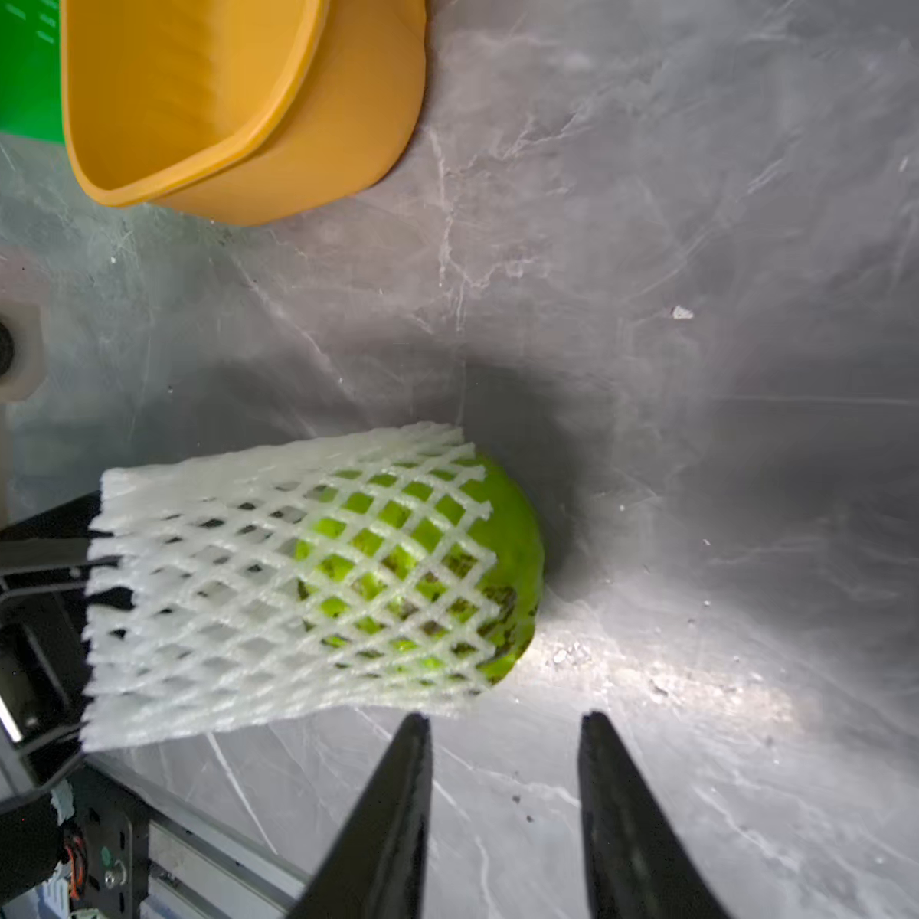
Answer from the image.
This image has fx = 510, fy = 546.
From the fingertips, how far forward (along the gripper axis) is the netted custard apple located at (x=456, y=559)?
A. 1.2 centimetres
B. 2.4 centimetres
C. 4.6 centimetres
C

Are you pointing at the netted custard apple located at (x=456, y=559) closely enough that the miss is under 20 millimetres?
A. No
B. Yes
B

